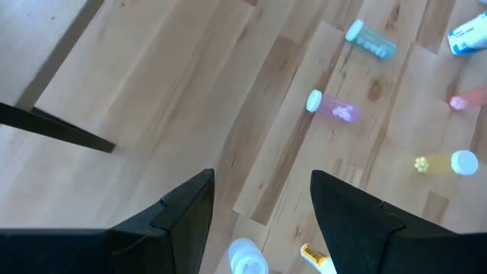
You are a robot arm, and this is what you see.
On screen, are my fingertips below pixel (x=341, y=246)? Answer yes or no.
No.
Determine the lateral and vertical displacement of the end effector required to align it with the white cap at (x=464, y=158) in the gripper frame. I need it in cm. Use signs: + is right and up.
23.0, -5.6
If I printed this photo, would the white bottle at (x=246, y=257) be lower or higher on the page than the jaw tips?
Lower.
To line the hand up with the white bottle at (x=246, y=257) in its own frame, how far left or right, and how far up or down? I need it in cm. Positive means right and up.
-1.0, -12.5
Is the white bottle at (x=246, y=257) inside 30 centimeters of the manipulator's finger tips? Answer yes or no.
Yes.
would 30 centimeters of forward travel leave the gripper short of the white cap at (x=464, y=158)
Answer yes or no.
No.
